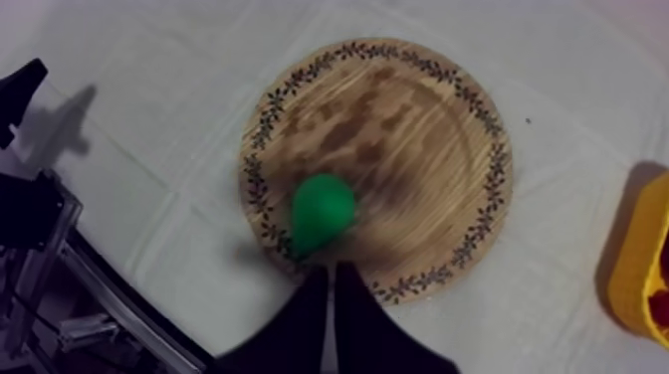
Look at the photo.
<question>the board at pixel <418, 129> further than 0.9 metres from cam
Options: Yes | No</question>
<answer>No</answer>
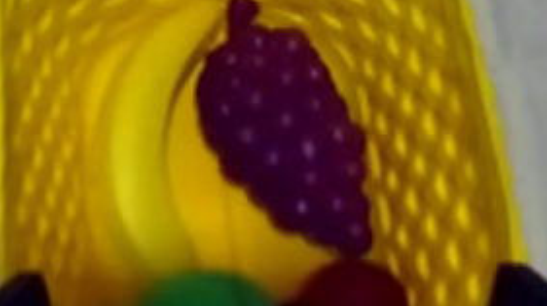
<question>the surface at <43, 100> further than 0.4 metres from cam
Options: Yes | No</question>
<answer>No</answer>
